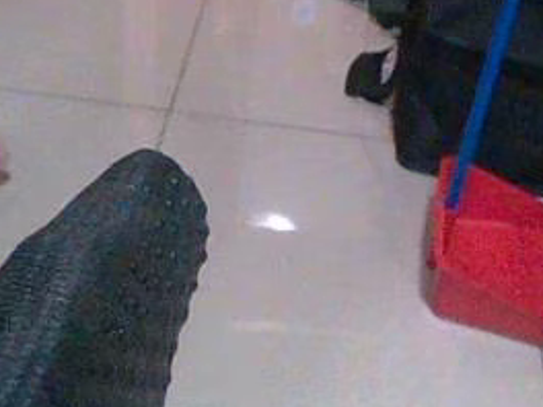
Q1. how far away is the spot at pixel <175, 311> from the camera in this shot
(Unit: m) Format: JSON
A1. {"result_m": 0.10}

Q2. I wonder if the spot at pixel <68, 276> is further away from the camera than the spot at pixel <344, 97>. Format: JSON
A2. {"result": false}

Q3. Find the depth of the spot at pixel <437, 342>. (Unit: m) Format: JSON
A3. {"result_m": 1.04}

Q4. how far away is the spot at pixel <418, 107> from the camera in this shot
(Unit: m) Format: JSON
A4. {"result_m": 1.23}

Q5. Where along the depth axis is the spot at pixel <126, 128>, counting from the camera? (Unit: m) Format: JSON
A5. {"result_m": 1.28}

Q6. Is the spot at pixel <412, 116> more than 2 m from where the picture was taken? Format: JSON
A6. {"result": false}

